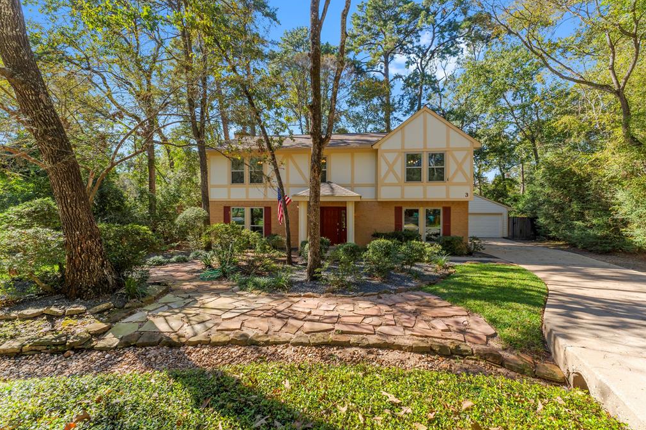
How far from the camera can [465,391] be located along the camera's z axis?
9.10 ft

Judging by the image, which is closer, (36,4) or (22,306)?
(22,306)

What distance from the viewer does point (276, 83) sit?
24.5 ft

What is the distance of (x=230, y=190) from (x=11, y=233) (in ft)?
29.3

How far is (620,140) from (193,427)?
1565 cm

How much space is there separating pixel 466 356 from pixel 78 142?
31.8ft

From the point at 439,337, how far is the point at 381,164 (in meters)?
9.60

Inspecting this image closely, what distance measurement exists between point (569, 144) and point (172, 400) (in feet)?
77.0

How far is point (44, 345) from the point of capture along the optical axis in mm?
3509

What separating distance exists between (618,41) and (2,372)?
19630 mm

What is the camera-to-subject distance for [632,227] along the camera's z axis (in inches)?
396

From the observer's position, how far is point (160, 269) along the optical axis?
317 inches

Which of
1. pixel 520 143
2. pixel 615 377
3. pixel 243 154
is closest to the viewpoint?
pixel 615 377

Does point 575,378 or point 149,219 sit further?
point 149,219

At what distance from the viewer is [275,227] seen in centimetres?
1313

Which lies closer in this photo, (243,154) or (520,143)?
(243,154)

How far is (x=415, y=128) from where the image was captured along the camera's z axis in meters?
12.0

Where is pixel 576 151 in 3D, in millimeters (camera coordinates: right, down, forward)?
(15058, -3752, 14820)

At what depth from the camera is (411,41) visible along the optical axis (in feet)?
71.3

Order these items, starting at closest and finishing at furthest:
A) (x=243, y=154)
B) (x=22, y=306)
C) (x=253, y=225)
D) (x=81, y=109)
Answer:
1. (x=22, y=306)
2. (x=81, y=109)
3. (x=243, y=154)
4. (x=253, y=225)

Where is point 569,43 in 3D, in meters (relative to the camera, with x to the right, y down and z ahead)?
(10.59, -7.40, 10.73)

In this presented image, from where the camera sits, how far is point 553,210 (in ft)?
48.5

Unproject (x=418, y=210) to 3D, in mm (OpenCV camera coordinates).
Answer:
(4801, -223, 12592)
